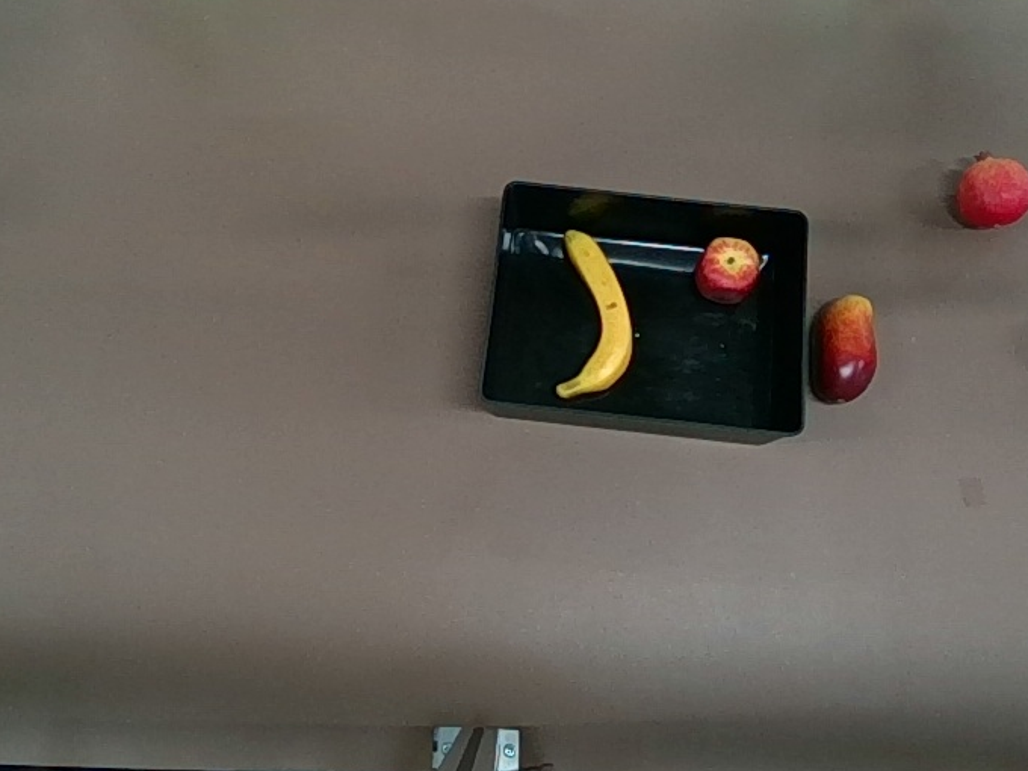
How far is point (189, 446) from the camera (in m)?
1.060
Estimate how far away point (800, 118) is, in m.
1.191
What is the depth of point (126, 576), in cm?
101.6
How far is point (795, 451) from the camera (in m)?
1.060
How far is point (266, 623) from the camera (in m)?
1.002
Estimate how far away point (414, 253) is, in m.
1.135
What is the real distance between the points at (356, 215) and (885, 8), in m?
0.709
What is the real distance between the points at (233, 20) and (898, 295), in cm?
86.3
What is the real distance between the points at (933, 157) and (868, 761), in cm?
67.1
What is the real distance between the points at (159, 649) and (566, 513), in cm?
43.5
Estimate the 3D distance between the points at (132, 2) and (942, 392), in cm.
107.0
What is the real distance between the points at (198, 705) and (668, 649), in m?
0.472
